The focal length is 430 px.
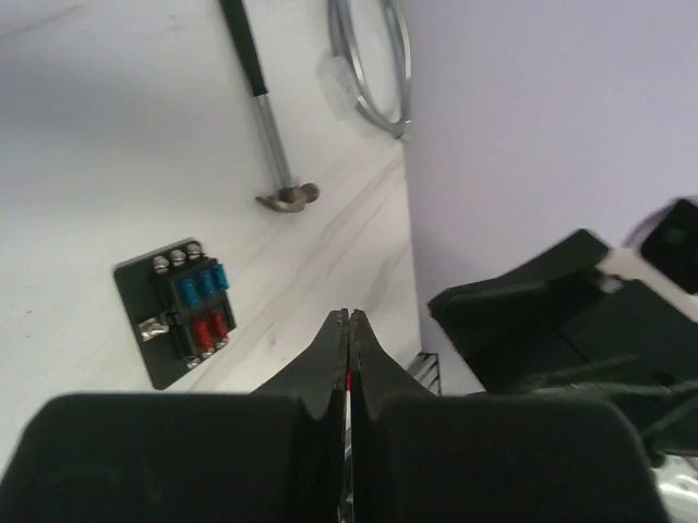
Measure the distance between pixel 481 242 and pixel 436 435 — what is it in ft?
2.41

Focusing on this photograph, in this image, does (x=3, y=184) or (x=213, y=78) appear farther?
(x=213, y=78)

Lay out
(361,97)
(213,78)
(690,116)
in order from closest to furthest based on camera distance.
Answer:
(213,78)
(361,97)
(690,116)

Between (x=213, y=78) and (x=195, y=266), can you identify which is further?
(x=213, y=78)

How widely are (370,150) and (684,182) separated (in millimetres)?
453

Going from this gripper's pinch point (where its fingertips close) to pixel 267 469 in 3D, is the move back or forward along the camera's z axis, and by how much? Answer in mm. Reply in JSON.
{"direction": "back", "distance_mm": 112}

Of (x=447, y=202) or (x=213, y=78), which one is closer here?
(x=213, y=78)

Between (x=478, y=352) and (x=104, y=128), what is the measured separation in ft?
0.84

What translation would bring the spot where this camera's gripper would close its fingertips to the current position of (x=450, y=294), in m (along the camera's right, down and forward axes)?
(0.051, -0.004, 0.037)

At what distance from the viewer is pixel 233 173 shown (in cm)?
35.7

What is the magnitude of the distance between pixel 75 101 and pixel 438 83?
2.055ft

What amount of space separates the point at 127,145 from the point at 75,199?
51 mm

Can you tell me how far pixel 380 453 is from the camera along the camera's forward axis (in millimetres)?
33

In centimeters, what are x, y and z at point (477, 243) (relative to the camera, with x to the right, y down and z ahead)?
(22.1, -3.4, 73.5)

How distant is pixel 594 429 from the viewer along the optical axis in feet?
0.10

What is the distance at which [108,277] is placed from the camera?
255 mm

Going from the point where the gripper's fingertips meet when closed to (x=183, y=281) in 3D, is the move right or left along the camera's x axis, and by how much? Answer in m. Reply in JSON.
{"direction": "left", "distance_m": 0.101}

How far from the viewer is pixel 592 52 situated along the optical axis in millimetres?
635

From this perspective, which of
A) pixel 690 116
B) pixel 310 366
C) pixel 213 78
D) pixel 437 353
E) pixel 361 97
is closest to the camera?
pixel 310 366

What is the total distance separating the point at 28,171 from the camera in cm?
22.0

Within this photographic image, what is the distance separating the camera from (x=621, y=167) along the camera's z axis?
63.5cm

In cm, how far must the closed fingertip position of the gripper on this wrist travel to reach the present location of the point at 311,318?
30.7

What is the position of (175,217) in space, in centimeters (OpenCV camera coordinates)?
(-12.3, -3.3, 30.1)

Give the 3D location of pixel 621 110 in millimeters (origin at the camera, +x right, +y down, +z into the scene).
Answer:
(405, -227, 628)

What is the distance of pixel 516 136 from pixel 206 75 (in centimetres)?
52.8

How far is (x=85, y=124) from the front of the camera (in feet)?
0.81

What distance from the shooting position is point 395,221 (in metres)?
0.68
